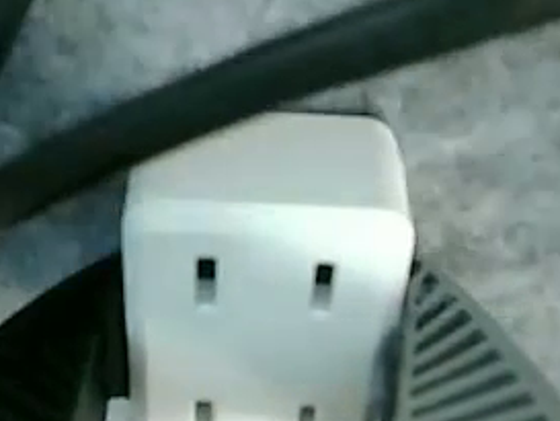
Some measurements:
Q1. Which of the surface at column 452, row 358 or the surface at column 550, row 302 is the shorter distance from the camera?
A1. The surface at column 452, row 358

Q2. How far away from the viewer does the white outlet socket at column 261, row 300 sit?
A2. 4.7 inches

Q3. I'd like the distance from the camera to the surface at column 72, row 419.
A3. 4.1 inches

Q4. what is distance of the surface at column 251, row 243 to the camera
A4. 4.5 inches

